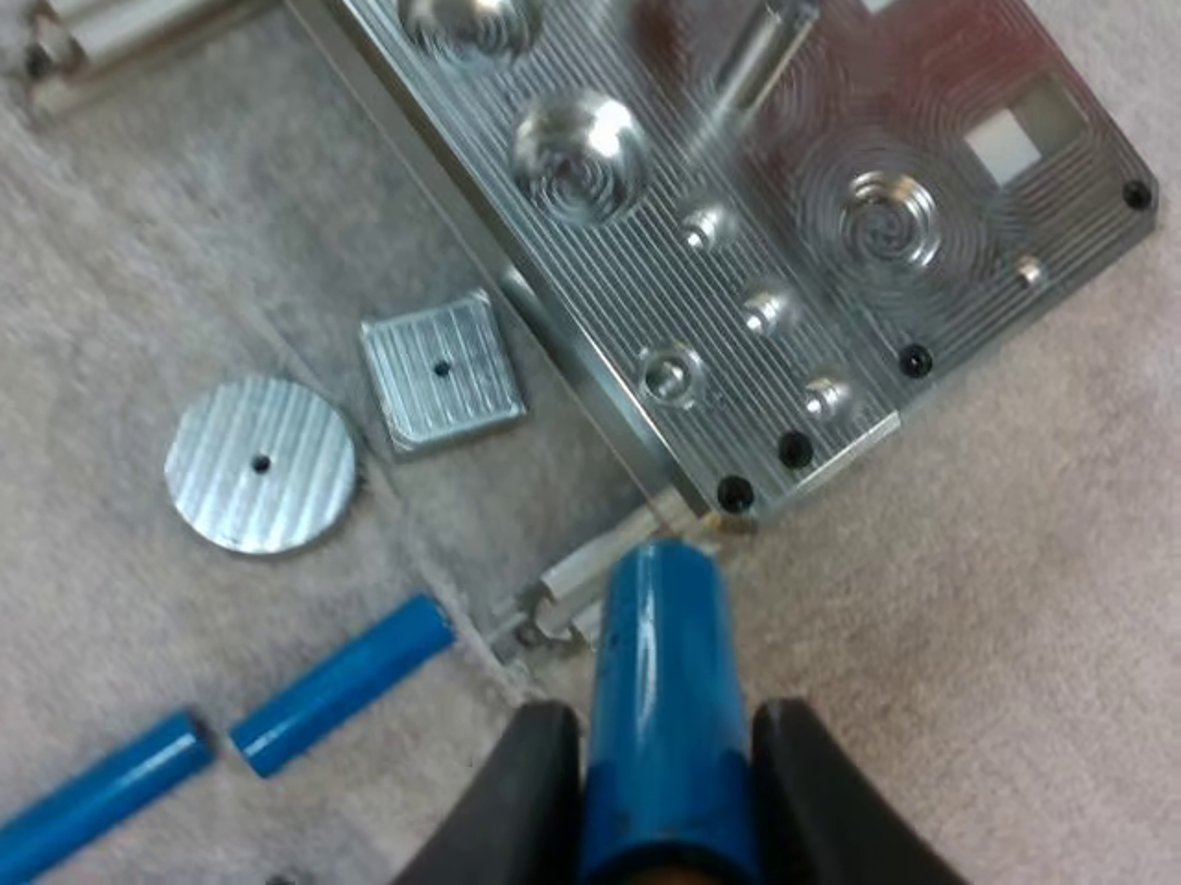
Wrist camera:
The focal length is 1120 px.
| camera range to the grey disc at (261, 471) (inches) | 12.2 |
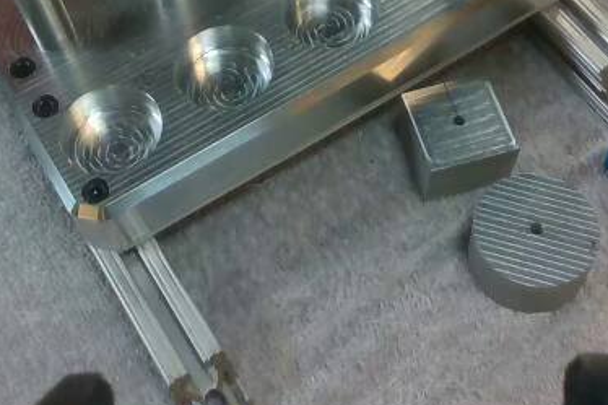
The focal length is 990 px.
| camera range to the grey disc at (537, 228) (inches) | 15.4 |
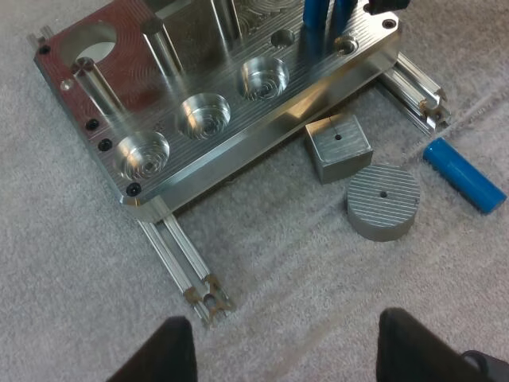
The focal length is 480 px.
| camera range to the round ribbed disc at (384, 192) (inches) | 13.3 |
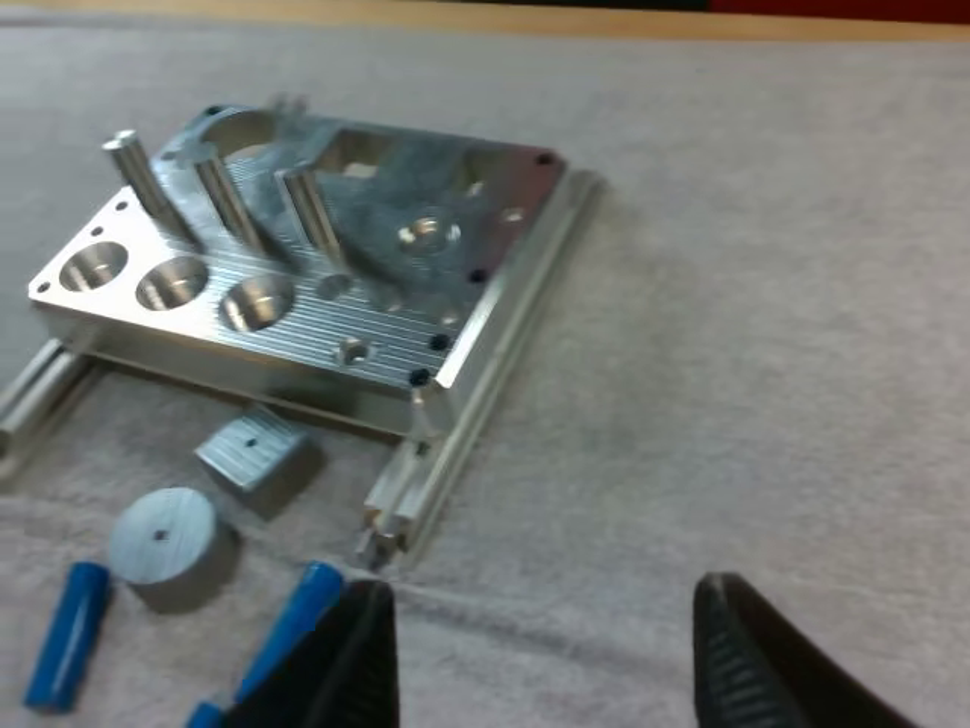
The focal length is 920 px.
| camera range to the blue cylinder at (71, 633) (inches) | 15.9 |
